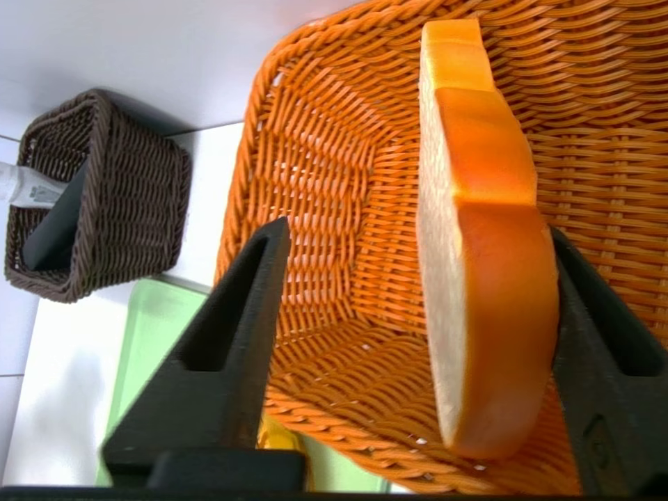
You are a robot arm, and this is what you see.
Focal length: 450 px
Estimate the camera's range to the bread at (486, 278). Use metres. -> Roughly 0.100 m.
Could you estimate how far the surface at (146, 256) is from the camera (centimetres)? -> Roughly 45.8 cm.
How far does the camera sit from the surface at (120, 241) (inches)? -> Roughly 16.9 in.
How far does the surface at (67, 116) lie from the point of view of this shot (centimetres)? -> Roughly 49.4 cm.
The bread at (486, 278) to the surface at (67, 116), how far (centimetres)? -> Roughly 52.5 cm.
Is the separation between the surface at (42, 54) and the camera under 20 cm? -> No.
